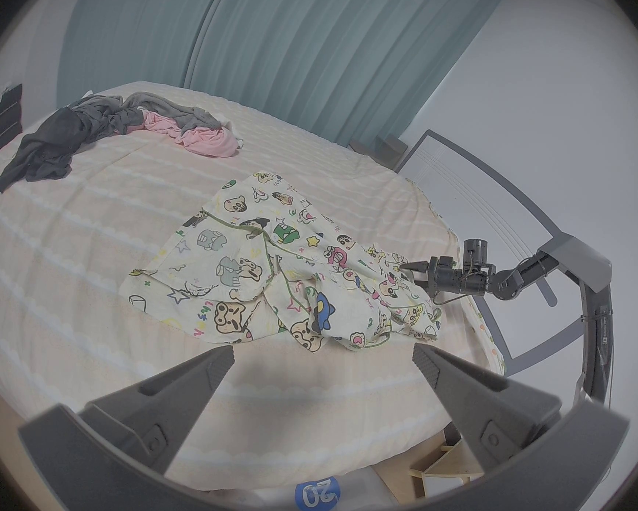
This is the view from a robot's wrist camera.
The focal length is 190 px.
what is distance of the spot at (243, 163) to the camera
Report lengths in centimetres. Approx. 47.7 cm
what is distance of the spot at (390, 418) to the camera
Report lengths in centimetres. Approx. 22.1 cm
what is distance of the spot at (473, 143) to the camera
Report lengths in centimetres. Approx. 79.8 cm
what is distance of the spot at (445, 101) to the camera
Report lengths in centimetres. Approx. 99.4 cm
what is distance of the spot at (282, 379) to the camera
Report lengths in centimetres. Approx. 20.5 cm
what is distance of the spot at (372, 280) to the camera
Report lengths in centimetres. Approx. 36.7 cm
